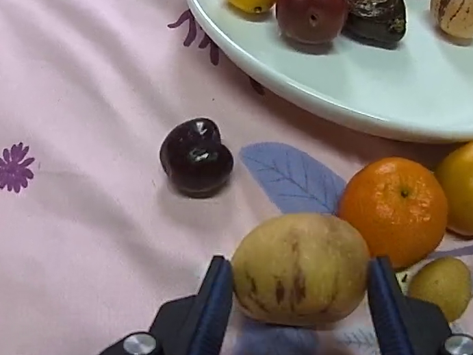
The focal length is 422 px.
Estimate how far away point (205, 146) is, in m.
0.171
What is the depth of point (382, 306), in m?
0.099
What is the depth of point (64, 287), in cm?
14.1
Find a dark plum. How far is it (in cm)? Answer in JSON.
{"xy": [197, 157], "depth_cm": 16.8}
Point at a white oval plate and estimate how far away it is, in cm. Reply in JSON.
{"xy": [470, 92], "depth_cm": 24.4}
